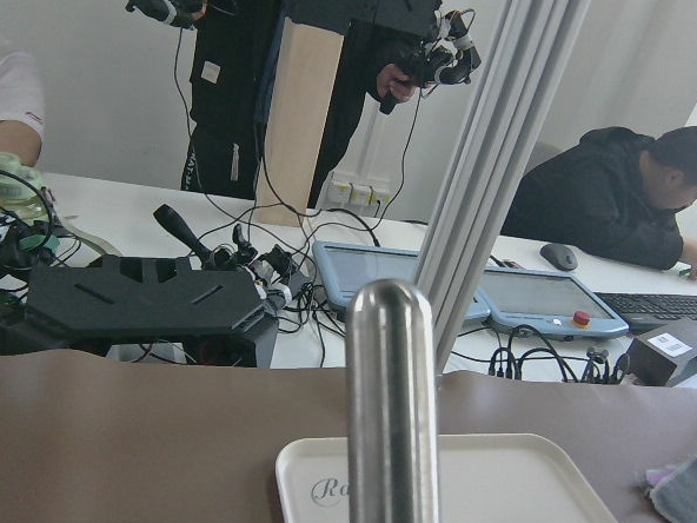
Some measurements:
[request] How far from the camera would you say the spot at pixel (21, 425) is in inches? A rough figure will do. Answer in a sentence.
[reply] Seen from the camera, the spot at pixel (21, 425) lies at a depth of 18 inches.
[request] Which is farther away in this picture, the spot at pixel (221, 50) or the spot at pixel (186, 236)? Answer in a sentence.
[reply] Depth comparison of the spot at pixel (221, 50) and the spot at pixel (186, 236): the farther is the spot at pixel (221, 50).
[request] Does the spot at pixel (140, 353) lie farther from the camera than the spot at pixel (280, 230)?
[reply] No
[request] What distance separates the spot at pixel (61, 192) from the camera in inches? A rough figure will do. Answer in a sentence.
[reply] The distance between the lens and the spot at pixel (61, 192) is 41 inches.
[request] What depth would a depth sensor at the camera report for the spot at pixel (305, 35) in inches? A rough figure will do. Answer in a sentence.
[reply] The depth of the spot at pixel (305, 35) is 39 inches.
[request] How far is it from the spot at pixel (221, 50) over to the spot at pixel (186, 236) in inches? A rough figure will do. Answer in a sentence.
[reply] From the spot at pixel (221, 50) to the spot at pixel (186, 236) it is 20 inches.
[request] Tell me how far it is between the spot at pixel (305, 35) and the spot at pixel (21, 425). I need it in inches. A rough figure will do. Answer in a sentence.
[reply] The spot at pixel (21, 425) lies at a distance from the spot at pixel (305, 35) of about 31 inches.
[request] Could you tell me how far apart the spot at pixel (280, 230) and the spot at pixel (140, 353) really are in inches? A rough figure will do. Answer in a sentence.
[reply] The estimated distance from the spot at pixel (140, 353) to the spot at pixel (280, 230) is 22 inches.
